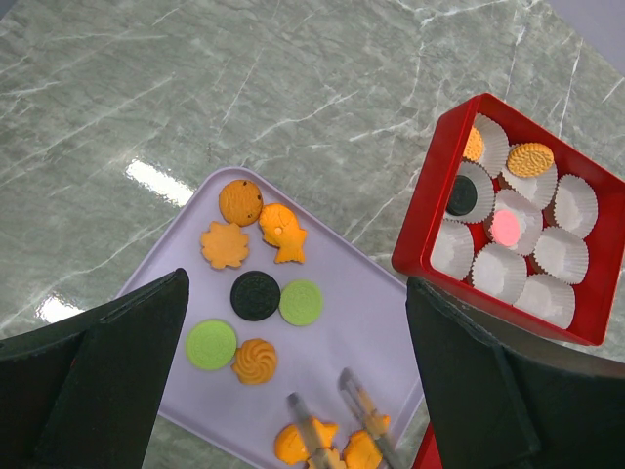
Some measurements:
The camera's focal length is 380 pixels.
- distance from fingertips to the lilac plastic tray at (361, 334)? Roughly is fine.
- 0.26 m
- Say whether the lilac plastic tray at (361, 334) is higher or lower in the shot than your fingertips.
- lower
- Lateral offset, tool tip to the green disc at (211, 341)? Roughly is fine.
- 0.08 m to the left
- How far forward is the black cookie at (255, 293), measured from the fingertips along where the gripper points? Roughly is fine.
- 0.10 m
